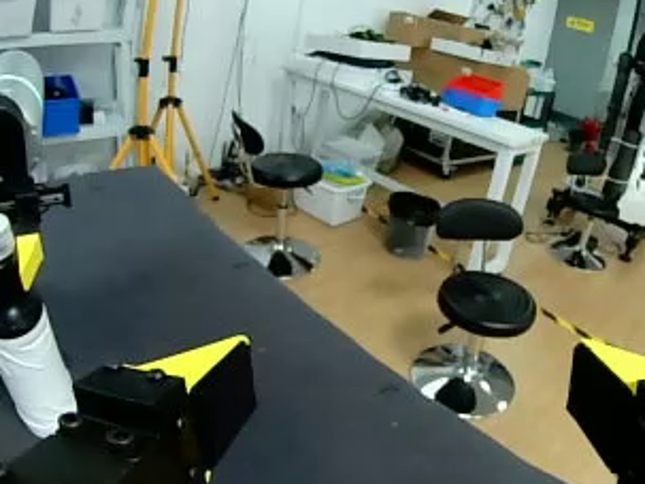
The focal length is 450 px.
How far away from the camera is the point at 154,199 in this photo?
0.783 metres

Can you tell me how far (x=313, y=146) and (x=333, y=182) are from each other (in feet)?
2.092

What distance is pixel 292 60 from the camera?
8.333 feet

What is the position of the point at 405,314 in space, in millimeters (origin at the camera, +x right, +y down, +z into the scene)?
(334, 301, 1812)

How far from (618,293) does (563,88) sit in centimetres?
365.4

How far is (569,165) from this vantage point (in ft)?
7.716

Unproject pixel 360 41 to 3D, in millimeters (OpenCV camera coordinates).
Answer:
(170, -1027, 2146)

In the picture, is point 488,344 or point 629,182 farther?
point 629,182

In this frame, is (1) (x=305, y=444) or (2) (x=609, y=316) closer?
(1) (x=305, y=444)

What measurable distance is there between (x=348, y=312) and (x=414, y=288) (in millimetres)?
355

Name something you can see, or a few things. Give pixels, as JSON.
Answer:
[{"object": "bottle", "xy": [20, 337]}]

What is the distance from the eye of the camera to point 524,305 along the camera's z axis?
49.37 inches

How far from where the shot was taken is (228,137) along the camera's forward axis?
2847 millimetres

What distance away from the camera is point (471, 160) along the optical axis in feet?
11.762

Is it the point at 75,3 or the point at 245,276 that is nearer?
the point at 245,276

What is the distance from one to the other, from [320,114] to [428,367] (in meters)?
1.955

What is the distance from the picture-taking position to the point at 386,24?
3.106m

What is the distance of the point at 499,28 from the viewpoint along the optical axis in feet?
12.837
